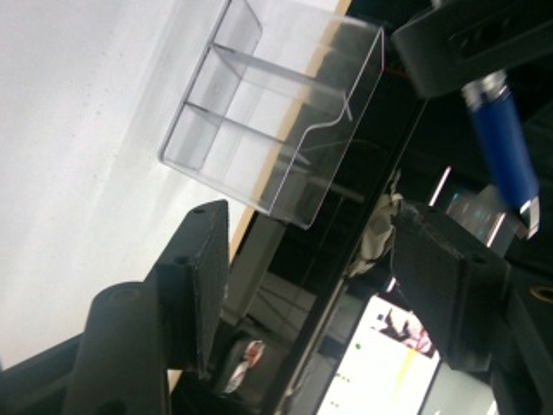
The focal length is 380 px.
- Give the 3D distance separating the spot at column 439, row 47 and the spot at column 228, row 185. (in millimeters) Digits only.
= 140
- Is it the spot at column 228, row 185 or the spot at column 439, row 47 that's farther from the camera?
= spot at column 228, row 185
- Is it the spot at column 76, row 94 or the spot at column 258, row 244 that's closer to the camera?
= spot at column 76, row 94
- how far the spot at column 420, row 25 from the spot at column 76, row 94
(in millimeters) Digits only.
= 149
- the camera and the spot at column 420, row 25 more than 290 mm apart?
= no
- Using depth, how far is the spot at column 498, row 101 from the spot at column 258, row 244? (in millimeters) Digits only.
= 1700
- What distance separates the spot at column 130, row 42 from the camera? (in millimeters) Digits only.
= 187
